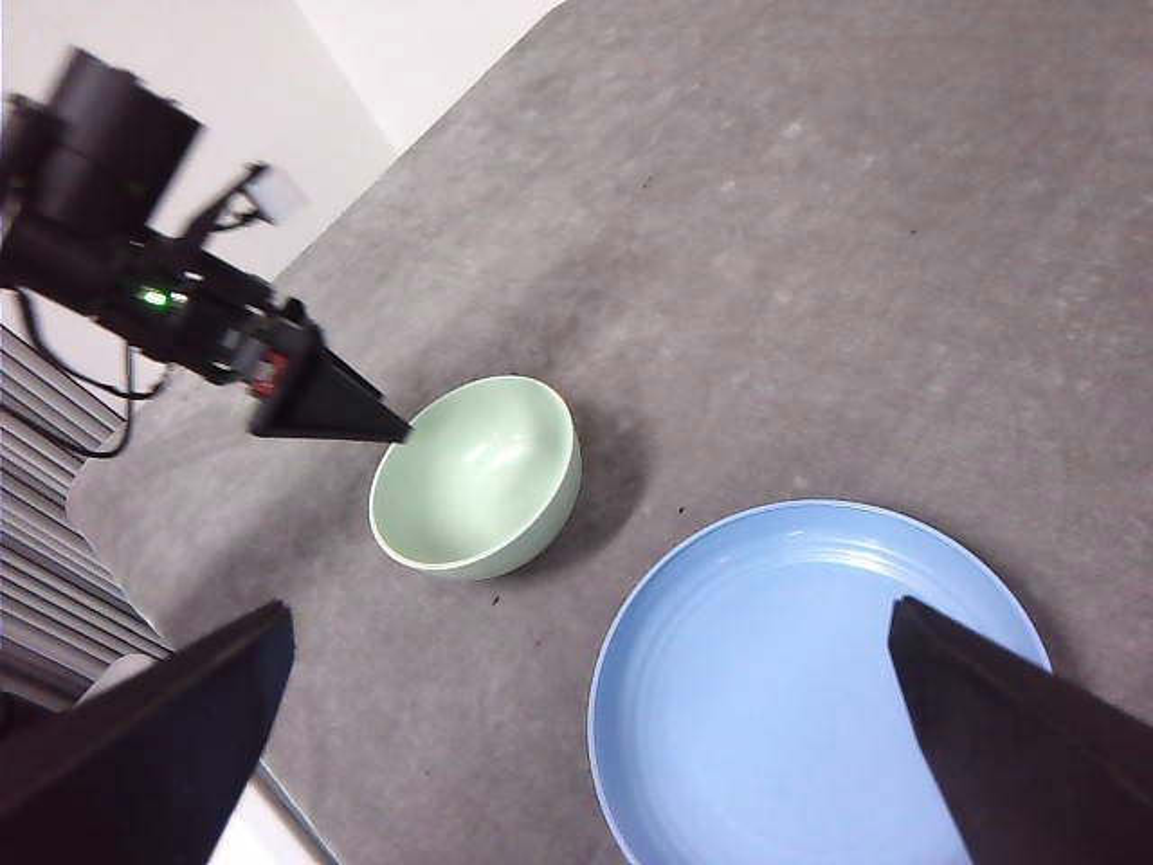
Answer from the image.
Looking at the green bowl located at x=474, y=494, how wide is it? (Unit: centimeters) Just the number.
13.3
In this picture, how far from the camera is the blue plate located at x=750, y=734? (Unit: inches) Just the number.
14.7
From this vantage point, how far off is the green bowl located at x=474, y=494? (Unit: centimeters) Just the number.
53.2
